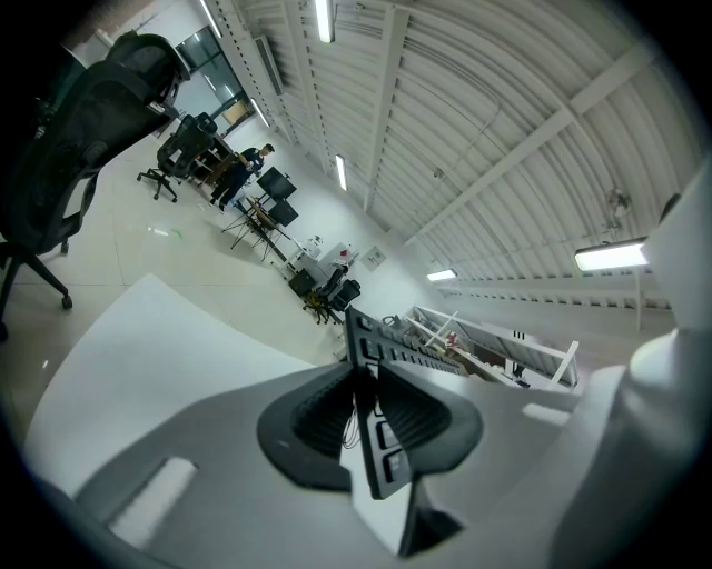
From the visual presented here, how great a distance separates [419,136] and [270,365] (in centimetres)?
256.7

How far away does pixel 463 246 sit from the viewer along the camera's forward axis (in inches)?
104.10

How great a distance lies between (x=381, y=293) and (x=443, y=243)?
1919 mm

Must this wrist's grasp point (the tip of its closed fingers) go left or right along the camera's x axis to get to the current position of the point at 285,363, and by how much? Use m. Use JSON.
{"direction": "left", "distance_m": 0.226}

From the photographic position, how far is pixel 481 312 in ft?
10.078

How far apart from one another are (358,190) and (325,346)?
3885 millimetres

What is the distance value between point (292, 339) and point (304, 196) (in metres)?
3.972

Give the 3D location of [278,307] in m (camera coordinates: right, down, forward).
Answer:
(-1.144, 0.368, 2.255)

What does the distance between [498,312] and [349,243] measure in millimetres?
3681

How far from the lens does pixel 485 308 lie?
3007 millimetres

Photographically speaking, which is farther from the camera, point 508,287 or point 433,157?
point 508,287

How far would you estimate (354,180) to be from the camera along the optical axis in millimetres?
3945

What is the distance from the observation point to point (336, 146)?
124.17 inches

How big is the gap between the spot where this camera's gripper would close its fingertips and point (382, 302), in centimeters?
420.4

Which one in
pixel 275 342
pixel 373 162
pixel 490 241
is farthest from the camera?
pixel 373 162

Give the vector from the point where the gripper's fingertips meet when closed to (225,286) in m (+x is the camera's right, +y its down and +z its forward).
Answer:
(-1.452, -0.004, 1.435)

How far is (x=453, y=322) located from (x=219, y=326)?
3149 mm

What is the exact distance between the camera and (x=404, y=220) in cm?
367.2

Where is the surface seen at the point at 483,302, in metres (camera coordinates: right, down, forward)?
(2.682, 0.460, 3.145)

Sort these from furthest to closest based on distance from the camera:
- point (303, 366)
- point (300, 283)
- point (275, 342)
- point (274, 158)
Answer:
point (274, 158) → point (300, 283) → point (275, 342) → point (303, 366)

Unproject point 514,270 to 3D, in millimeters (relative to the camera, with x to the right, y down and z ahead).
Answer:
(2300, -163, 1970)

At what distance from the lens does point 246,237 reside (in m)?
3.108

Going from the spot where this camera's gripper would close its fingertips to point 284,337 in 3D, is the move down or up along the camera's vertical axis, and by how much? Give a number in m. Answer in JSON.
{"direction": "down", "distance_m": 0.598}

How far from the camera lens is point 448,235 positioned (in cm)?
276.2

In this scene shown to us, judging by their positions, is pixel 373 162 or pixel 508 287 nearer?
pixel 508 287

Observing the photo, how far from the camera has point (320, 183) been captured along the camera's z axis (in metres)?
4.370

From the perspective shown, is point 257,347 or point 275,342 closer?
point 257,347
